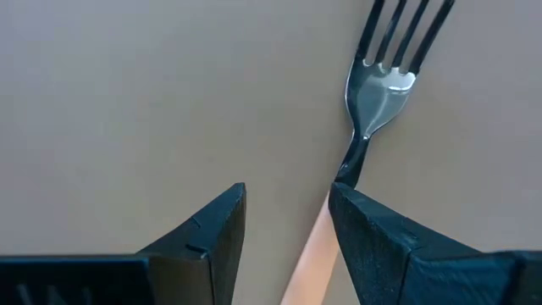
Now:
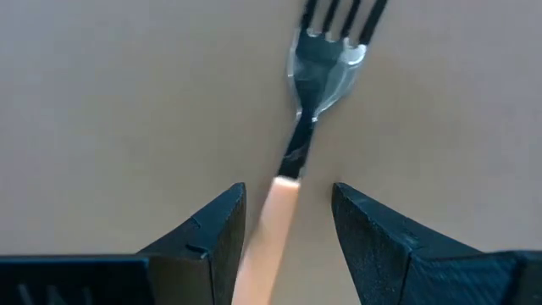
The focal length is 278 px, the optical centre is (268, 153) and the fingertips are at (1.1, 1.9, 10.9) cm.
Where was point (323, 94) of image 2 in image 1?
[374, 116]
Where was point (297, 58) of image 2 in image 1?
[353, 86]
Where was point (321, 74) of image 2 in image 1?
[373, 99]
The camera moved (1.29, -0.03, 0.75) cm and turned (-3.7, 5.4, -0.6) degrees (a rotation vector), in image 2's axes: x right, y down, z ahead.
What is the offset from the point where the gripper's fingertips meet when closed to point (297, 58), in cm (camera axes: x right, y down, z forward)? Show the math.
Match in image 1: (353, 86)
Lens distortion: small
Corrected for the turn = (353, 86) rotated by (3.7, -5.4, 0.6) degrees = (327, 69)
Shift in x = 327 − 297 = 30 px
Pixels from centre = 327 − 268 = 59 px
Depth = (focal length × move right − pixels from centre × move ahead) / shift = (278 × 1.29 − 59 × 0.75) / 30 = (358.62 − 44.25) / 30 = 314.37 / 30 = 10.5 cm
Right of the camera = (x − centre x) × depth / focal length = (297 − 268) × 10.5 / 278 = 1.1 cm
Down from the camera = (y − centre y) × depth / focal length = (58 − 153) × 10.5 / 278 = -3.6 cm
From the fingertips = (right, down, depth) − fingertips = (1.1, -3.6, 10.5) − (1.1, 1.9, 10.9) = (0.0, -5.5, -0.4) cm
If I closed now, would that point be between the fingertips? no
